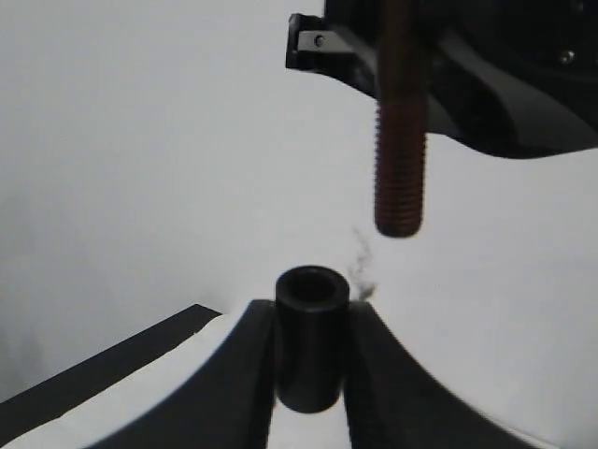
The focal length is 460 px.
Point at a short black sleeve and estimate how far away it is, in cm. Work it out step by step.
Position in the image: (310, 351)
Edge pixels: (312, 266), (312, 412)
Span in pixels = 412 − 266 = 146 px
Actual span ≈ 3.5 cm
Distance from the camera = focal length × actual span / span in pixels = 460 × 3.5 / 146 = 11.0 cm
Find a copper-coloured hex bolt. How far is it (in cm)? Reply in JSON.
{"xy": [401, 140], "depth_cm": 8.8}
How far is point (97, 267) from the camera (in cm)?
95.7
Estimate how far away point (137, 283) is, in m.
0.918
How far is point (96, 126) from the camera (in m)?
0.852
